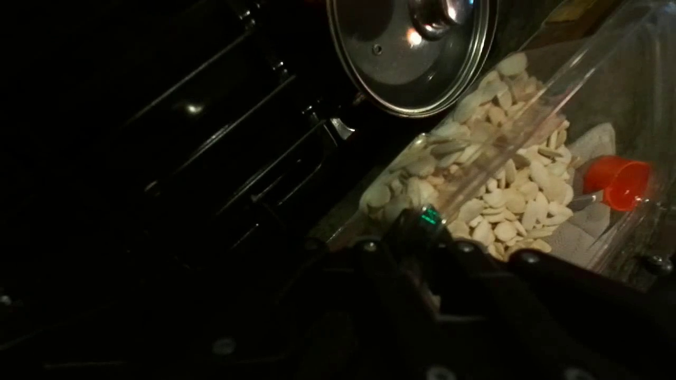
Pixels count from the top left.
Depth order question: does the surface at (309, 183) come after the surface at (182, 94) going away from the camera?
yes

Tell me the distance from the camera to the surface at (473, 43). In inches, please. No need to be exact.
17 in

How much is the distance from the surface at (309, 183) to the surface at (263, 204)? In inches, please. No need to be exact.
2 in

